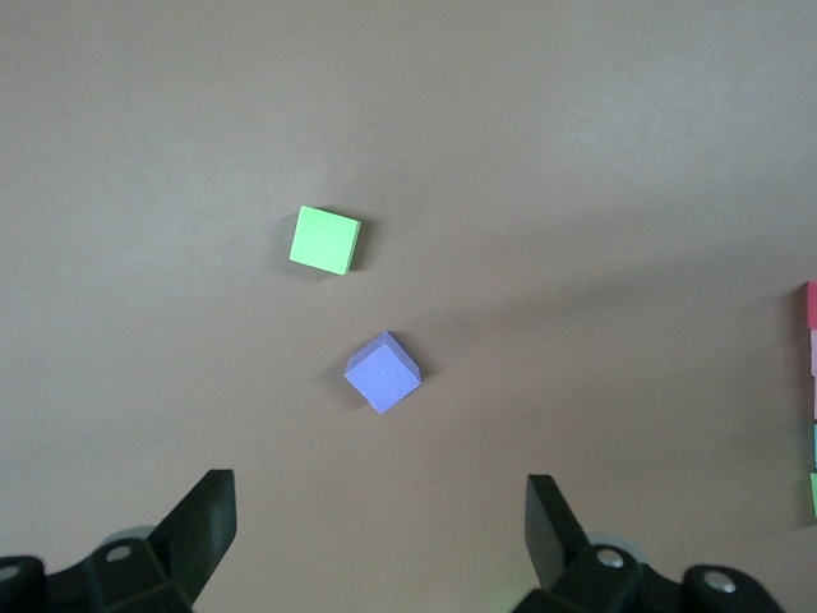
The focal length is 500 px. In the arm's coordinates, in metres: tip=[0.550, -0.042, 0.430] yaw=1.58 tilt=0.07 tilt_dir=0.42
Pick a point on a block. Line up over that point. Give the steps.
Block: pixel (324, 242)
Where the gripper would land: (394, 310)
Gap right in the image ≈ -0.070 m
Gap up in the image ≈ 0.084 m
Image right, in the arm's axes = (cos(yaw), sin(yaw)) = (cos(1.58), sin(1.58)) = (-0.009, 1.000)
Image up, in the arm's axes = (-sin(yaw), cos(yaw)) = (-1.000, -0.009)
Move = gap right · image right + gap up · image up = -0.070 · (-0.009, 1.000) + 0.084 · (-1.000, -0.009) = (-0.083, -0.071) m
Goal = tip + move = (0.550, -0.042) + (-0.083, -0.071) = (0.467, -0.113) m
Distance to move = √((-0.083)² + (-0.071)²) = 0.109 m
Already lined up (within 0.02 m)? 0.109 ≥ 0.02, so no
